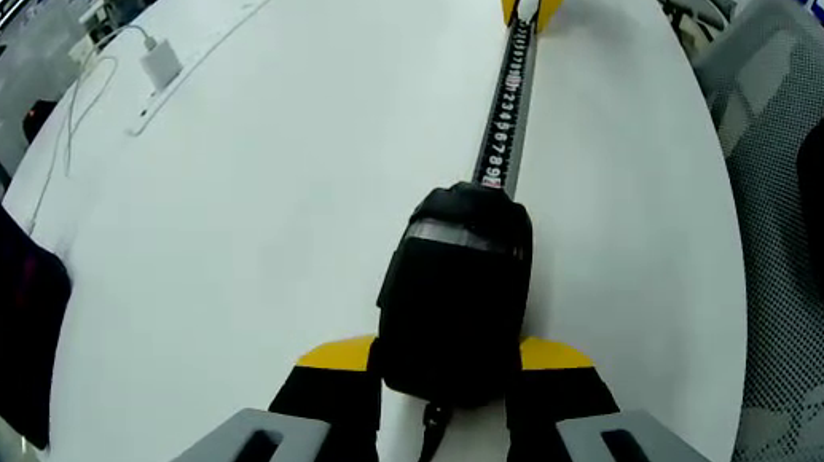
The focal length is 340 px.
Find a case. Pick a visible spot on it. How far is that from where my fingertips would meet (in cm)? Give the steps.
Where the fingertips would meet: at (462, 341), depth ≈ 11.6 cm
Case: at (456, 292), depth ≈ 9.1 cm
Ahead = object depth − fingertip depth = 9.1 − 11.6 = -2.5 cm
Right of the fingertips ≈ -0.2 cm
Down from the fingertips ≈ -2.8 cm
Straight-line distance = √(ahead² + right² + down²) = √((-2.5)² + (-0.2)² + (-2.8)²) = 3.8 cm
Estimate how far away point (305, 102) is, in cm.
26.7
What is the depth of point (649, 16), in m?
0.375
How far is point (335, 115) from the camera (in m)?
0.256
